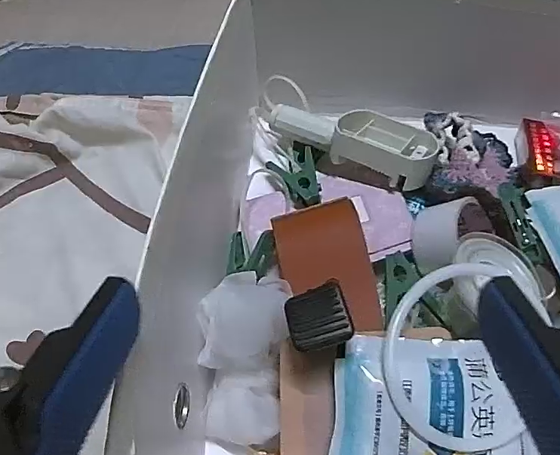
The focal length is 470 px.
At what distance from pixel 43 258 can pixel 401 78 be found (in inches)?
10.41

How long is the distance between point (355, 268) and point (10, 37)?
0.47 metres

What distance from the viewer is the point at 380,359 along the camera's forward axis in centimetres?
18.0

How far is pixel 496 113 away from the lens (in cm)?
30.8

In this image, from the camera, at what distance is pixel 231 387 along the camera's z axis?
7.92 inches

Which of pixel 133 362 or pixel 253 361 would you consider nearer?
pixel 133 362

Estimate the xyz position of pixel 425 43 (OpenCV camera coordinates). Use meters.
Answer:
(0.094, -0.117, 0.271)

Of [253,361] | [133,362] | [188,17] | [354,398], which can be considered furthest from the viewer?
[188,17]

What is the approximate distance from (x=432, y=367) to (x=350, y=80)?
20.0cm

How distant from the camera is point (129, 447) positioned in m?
0.12

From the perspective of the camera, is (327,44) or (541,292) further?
(327,44)

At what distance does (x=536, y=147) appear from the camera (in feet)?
0.92

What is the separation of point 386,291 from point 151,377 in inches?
4.90

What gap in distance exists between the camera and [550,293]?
21.1 centimetres

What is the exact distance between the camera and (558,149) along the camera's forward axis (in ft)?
0.86

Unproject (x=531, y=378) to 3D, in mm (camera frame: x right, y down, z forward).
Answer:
(49, 32, 80)

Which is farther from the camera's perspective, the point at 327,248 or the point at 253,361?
the point at 327,248

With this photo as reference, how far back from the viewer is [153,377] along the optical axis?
0.478 ft

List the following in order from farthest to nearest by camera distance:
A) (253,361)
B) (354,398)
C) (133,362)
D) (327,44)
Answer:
(327,44) > (253,361) > (354,398) > (133,362)

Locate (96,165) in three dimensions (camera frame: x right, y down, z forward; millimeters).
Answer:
(-132, -41, 313)

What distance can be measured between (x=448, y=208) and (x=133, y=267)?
0.596 ft

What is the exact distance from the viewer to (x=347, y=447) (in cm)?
16.8

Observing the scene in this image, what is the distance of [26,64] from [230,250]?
295 mm
